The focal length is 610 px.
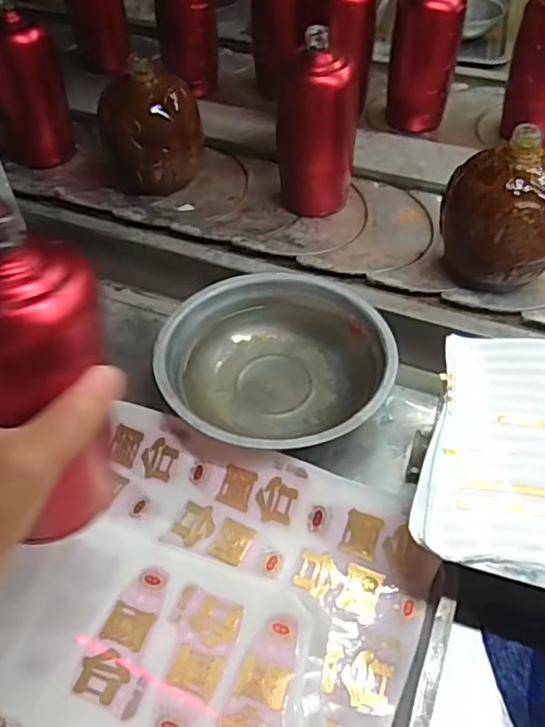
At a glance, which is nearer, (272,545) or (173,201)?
(272,545)

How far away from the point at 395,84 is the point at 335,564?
62.3 centimetres

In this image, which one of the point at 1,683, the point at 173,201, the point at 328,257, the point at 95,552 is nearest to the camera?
the point at 1,683

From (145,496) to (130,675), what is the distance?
13.0 centimetres

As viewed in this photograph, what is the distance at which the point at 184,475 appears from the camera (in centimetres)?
48.2

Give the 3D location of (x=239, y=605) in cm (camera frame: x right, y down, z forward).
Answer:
(-2.3, 16.5, 41.8)

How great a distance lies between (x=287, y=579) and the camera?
43.2 cm

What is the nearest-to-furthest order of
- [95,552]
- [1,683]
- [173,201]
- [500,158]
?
[1,683] < [95,552] < [500,158] < [173,201]

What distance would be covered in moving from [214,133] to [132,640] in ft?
2.059

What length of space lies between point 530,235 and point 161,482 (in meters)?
0.380

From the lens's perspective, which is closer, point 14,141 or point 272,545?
point 272,545

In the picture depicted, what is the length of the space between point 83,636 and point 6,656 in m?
0.050

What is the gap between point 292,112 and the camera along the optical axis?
0.627 metres

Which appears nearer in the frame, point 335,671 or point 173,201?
point 335,671

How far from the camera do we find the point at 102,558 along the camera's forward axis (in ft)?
1.449

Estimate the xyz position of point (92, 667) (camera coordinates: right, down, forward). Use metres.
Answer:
(-0.115, 0.195, 0.393)

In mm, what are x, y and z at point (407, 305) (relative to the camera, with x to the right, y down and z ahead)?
(128, -55, 577)

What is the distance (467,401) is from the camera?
18.10 inches

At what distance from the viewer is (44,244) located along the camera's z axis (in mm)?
263

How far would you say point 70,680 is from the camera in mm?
388

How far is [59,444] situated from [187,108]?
0.527 meters

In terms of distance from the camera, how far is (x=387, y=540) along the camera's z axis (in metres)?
0.438

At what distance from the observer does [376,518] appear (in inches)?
17.44
